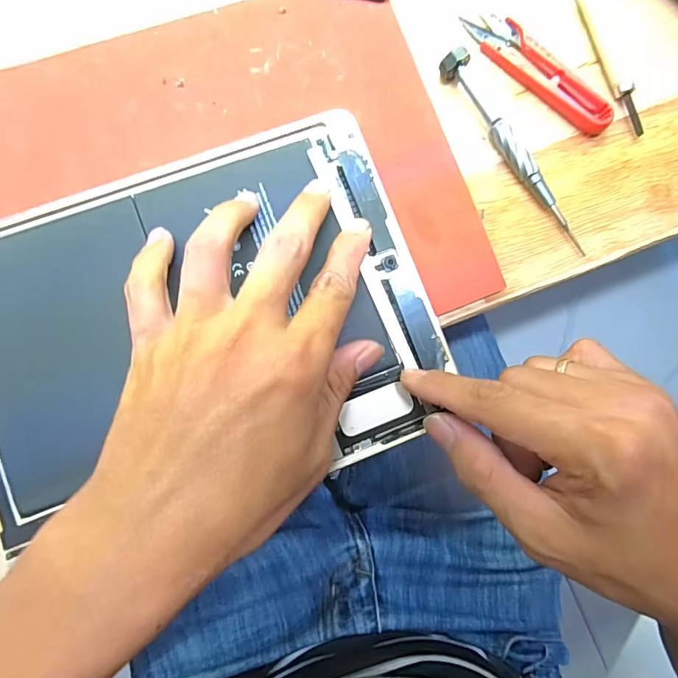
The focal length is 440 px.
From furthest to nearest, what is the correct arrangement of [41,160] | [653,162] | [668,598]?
[653,162] > [41,160] > [668,598]

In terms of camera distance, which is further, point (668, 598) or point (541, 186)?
point (541, 186)

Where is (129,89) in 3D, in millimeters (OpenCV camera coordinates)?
(-106, -127, 221)

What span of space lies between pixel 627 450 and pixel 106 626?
6.90 inches

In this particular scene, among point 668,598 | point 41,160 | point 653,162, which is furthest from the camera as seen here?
point 653,162

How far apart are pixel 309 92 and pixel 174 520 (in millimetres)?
209

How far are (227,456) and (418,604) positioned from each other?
28.9cm

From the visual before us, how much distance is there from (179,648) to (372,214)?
369 millimetres

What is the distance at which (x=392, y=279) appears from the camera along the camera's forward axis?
0.717ft

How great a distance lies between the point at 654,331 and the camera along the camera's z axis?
1.00m

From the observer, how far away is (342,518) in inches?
14.96

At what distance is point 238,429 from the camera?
15.3 cm

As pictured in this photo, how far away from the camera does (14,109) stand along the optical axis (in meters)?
0.22

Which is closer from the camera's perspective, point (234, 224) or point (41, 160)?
point (234, 224)

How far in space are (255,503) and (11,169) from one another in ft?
0.65

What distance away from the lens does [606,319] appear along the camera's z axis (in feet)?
3.30

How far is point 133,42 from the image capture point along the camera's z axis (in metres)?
0.22

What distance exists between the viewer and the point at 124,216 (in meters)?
0.21

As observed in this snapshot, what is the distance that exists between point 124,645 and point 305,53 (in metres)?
0.27

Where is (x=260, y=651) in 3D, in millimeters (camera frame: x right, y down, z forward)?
(-59, 234, 341)

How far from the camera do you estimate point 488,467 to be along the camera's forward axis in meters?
0.18

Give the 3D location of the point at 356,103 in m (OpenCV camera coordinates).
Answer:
(0.009, -0.124, 0.227)
